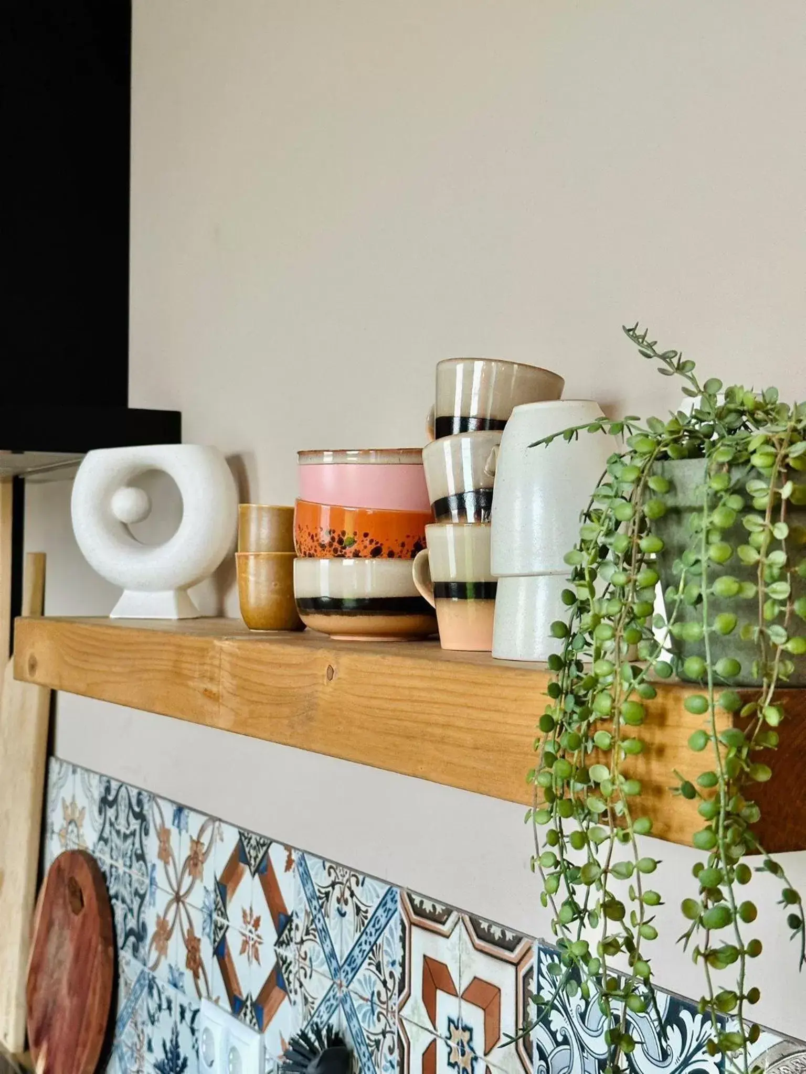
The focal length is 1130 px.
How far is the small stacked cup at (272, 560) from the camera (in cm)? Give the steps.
Edges: (261, 504), (269, 631)
Physical span ≈ 12.2 cm
Span in pixels = √((269 - 261)² + (631 - 504)²) = 127 px
Distance from the camera = focal length × physical span / span in pixels = 1130 × 12.2 / 127 = 108.6 cm
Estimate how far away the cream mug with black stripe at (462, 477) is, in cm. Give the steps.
Edges: (463, 433), (463, 523)
Physical span ≈ 6.5 cm
Span in pixels = 523 - 433 = 90 px
Distance from the camera = focal length × physical span / span in pixels = 1130 × 6.5 / 90 = 81.6 cm
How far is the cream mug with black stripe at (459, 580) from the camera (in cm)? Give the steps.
Edges: (454, 523), (454, 650)
Physical span ≈ 9.1 cm
Span in pixels = 650 - 523 = 127 px
Distance from the camera = focal length × physical span / span in pixels = 1130 × 9.1 / 127 = 81.0 cm
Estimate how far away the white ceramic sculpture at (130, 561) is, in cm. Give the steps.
Edges: (154, 445), (154, 619)
Physical span ≈ 20.5 cm
Span in pixels = 619 - 445 = 174 px
Distance from the camera = focal length × physical span / span in pixels = 1130 × 20.5 / 174 = 133.1 cm
